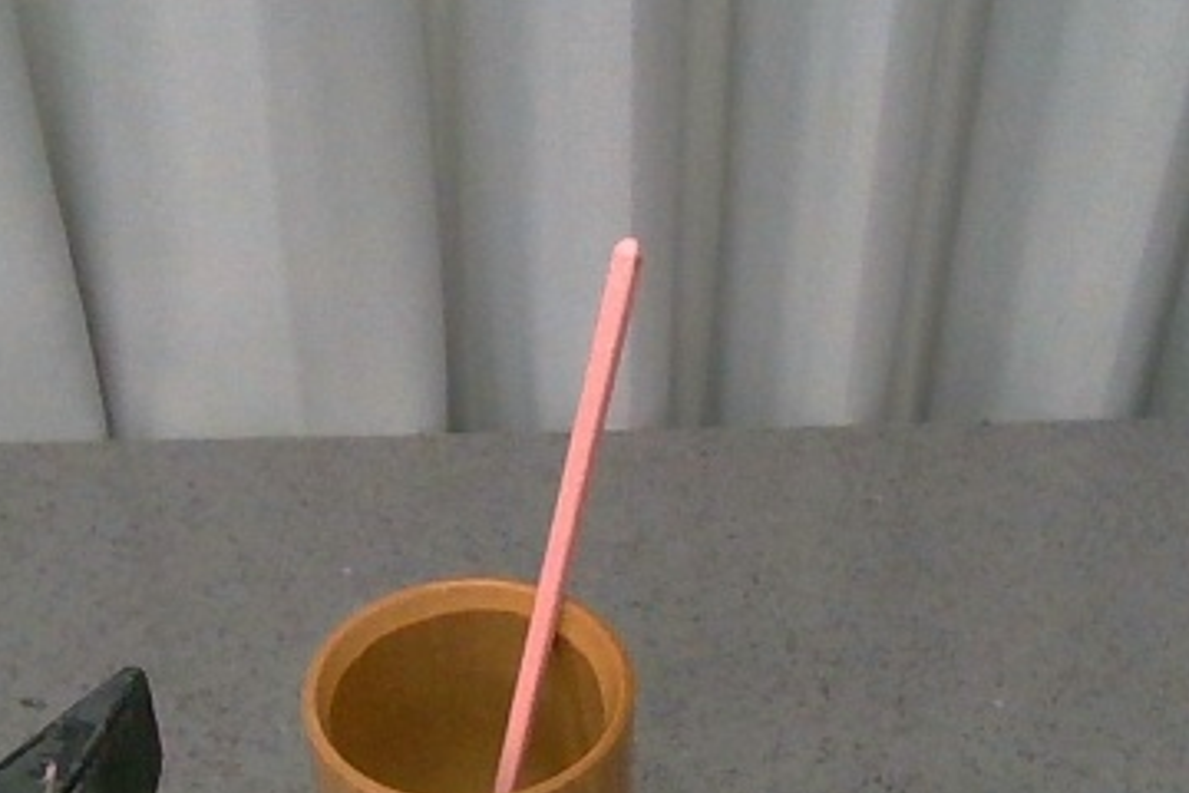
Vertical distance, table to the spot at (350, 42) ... 20 cm
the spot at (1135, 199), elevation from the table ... 12 cm
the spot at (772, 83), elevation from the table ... 17 cm
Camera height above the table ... 35 cm
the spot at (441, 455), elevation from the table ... 0 cm
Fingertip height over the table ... 28 cm
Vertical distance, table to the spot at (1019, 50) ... 18 cm
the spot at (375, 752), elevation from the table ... 9 cm
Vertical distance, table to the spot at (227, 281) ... 8 cm
